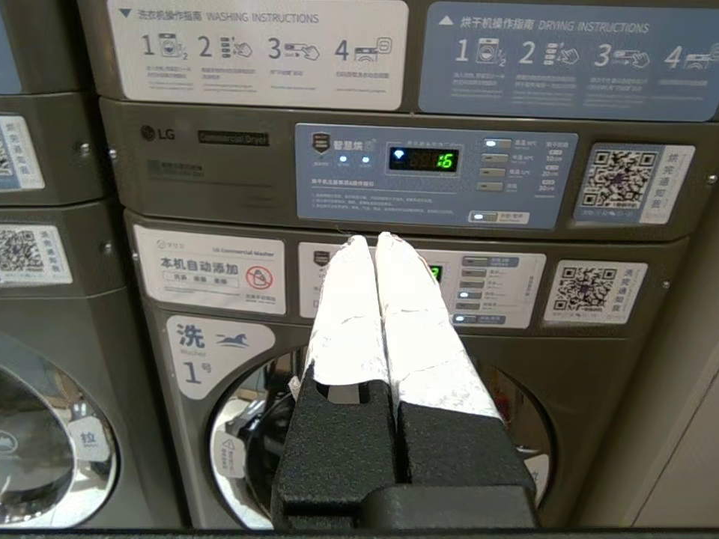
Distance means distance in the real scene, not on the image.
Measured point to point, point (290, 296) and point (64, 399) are 44 cm apart.
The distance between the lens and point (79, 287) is 64 cm.
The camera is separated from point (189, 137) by 51 cm.
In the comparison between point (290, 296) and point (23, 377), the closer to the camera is point (290, 296).
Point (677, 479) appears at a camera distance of 78 cm.
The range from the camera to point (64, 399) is 74 cm.
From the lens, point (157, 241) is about 58 cm away.
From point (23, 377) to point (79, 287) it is 21 cm.
